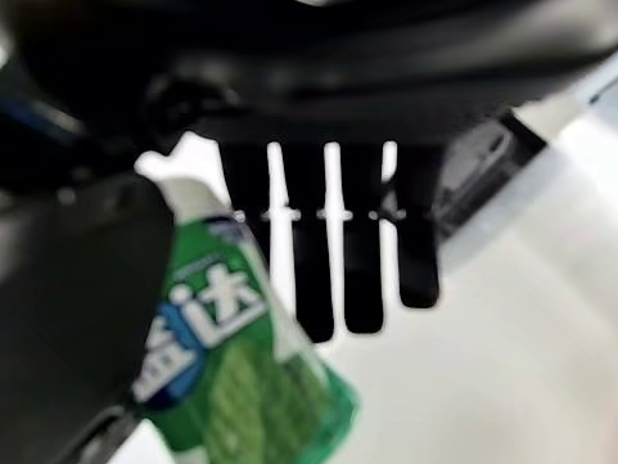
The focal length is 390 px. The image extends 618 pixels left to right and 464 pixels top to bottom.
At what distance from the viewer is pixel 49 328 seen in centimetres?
5.6

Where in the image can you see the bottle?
(240, 410)

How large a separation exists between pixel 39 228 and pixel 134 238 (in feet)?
0.040

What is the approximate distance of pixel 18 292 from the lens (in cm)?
5.1

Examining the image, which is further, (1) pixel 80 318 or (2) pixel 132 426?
(2) pixel 132 426

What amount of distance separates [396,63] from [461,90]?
0.042ft

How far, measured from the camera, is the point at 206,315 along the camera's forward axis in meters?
0.093

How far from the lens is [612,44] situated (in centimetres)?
5.2

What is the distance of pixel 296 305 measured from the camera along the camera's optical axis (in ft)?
0.383

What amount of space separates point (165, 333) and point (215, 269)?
0.017m

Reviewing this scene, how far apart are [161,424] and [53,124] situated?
67mm

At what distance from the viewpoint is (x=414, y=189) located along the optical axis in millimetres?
110

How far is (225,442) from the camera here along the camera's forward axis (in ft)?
0.297

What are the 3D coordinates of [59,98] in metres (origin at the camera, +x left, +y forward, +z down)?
(0.035, 0.058, -0.019)

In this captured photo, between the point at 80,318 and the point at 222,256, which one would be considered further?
the point at 222,256

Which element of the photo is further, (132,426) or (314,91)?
(132,426)

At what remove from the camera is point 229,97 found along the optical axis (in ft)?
0.205

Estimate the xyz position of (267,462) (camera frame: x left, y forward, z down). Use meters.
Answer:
(0.009, 0.092, 0.053)
